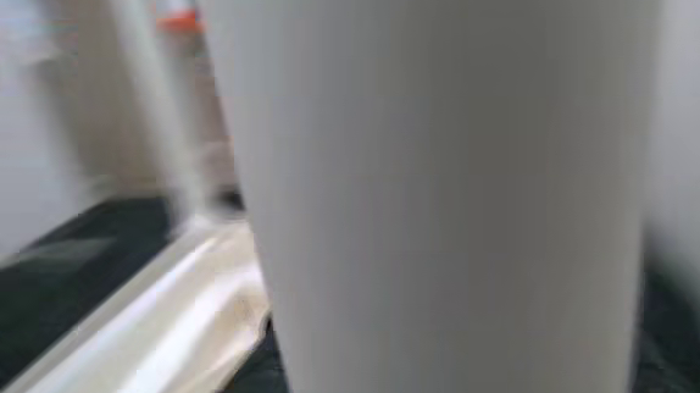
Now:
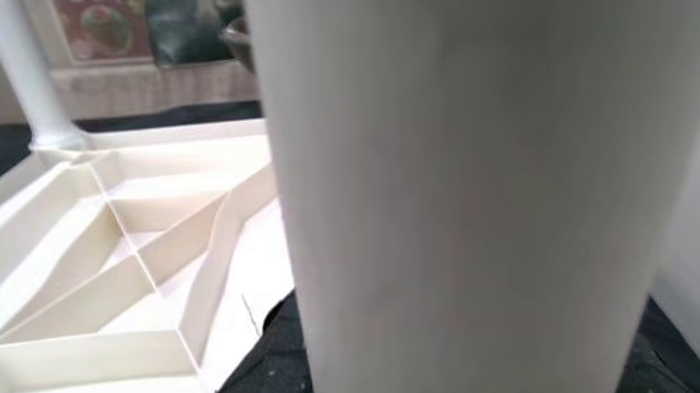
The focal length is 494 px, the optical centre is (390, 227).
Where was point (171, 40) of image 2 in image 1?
hidden
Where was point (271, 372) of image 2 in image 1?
on the gripper
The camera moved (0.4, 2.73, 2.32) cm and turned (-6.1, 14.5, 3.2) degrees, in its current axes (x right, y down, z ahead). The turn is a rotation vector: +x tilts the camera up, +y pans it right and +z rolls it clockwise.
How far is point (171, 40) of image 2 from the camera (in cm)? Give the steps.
Match in image 1: hidden, so can't triangulate
Estimated depth ≈ 82.7 cm
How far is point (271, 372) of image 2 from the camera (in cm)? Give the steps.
Match in image 1: it moves with the camera, so can't triangulate
Estimated depth ≈ 6.6 cm
